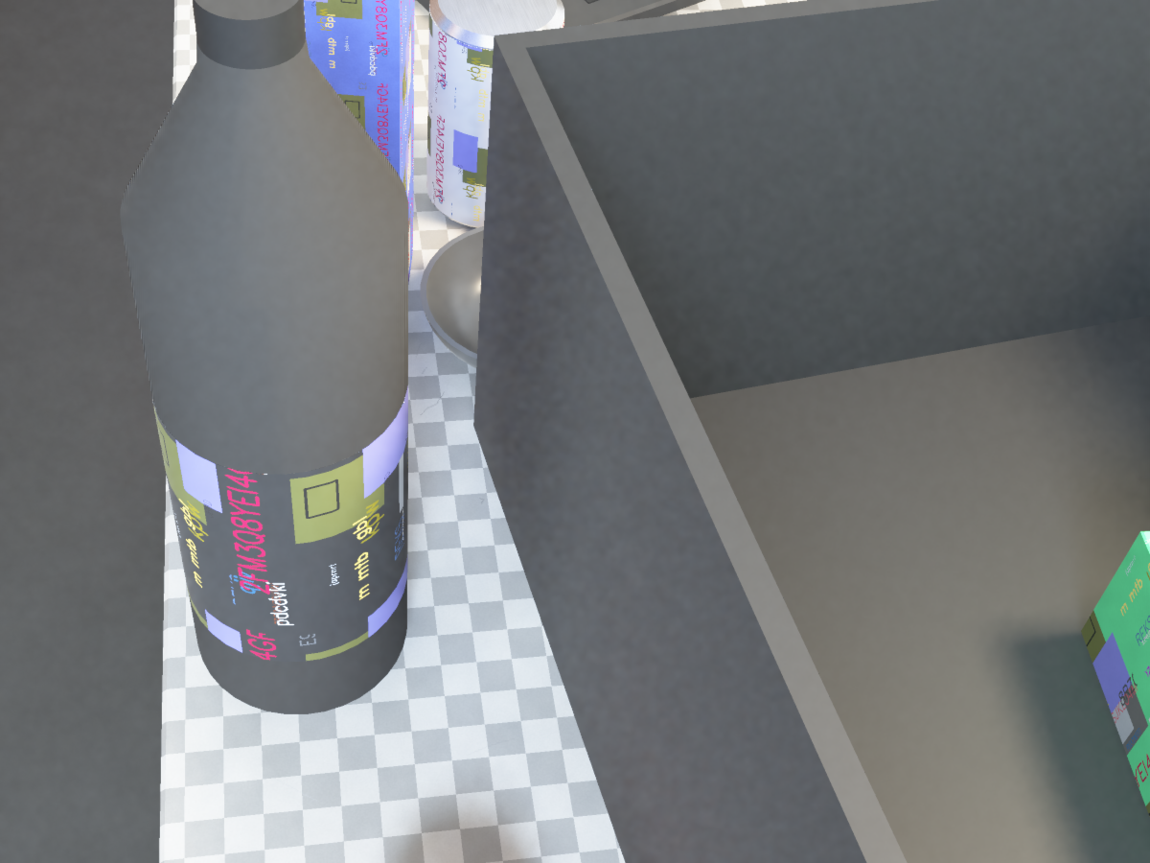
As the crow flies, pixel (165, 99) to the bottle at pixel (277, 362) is 1.744 m.
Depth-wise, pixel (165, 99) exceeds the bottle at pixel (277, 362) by 1.625 m.
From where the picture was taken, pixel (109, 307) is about 1.836 m away.
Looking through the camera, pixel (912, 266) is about 0.730 m away.
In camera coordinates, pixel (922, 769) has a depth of 0.632 m.
